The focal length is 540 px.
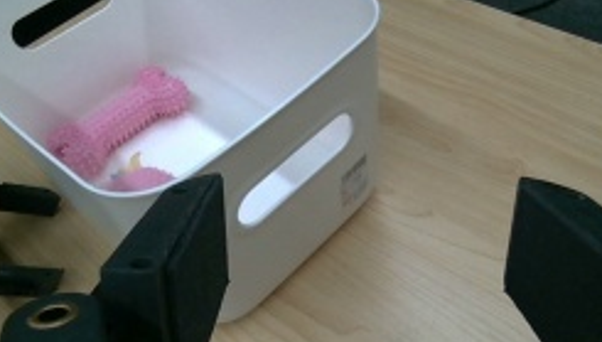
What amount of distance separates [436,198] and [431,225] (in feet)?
0.079

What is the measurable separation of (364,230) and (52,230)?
0.236 meters

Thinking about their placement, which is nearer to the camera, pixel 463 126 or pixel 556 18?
pixel 463 126

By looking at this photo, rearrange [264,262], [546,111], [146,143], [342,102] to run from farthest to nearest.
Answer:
[146,143] > [546,111] > [264,262] > [342,102]

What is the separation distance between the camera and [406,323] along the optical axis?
0.322 m

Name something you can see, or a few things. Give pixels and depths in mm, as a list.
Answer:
- pink bone-shaped toy (116, 124): 436 mm

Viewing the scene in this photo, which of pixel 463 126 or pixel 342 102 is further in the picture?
pixel 463 126

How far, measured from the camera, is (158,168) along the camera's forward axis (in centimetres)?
41.1

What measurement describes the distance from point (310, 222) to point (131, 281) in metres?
0.256

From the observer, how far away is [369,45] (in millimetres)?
271

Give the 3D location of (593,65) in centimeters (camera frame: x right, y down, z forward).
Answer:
(24.7, -8.9, 44.3)

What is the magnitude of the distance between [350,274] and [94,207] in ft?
0.537

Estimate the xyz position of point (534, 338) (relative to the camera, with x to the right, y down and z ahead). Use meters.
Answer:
(0.137, 0.098, 0.303)

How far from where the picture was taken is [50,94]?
43.1 cm

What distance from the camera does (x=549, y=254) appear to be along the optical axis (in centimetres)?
8.6

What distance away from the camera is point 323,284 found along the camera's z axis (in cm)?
34.8

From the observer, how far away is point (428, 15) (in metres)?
0.518

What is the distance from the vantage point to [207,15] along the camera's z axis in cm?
44.0
